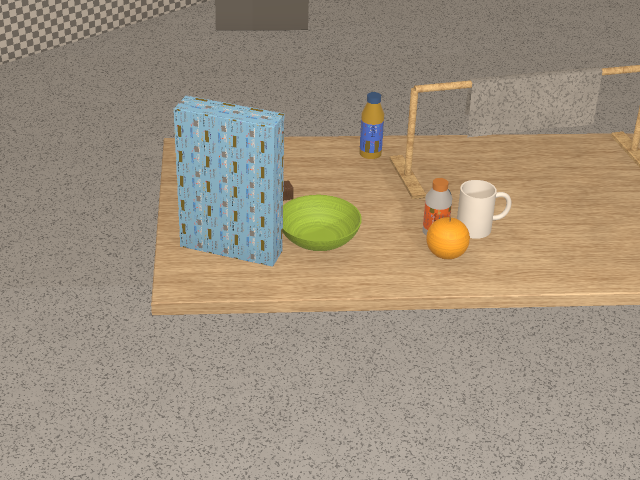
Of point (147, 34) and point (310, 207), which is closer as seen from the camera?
point (310, 207)

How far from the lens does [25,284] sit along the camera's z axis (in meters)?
3.429

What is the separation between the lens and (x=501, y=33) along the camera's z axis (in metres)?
4.976

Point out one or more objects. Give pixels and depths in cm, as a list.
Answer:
- mug (479,207): 222.7 cm
- bottle (437,203): 221.9 cm

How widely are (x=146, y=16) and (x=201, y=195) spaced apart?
302.0 cm

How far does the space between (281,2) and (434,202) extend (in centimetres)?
282.3

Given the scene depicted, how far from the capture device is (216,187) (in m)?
2.111

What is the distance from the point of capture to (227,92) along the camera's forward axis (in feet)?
14.630

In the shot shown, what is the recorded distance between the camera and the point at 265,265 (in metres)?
2.175

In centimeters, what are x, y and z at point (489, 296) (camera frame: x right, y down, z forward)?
(31.0, 10.3, 212.0)

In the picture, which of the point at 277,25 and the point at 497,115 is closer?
the point at 497,115

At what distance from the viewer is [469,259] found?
2.211 m

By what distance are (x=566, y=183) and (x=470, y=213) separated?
31.7cm

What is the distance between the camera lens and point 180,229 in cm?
219.2

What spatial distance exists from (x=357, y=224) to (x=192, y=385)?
1040 mm

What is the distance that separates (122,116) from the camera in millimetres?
4280

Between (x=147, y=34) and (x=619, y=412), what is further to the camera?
(x=147, y=34)

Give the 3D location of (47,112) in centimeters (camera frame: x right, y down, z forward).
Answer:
(-100.9, -47.2, 428.8)
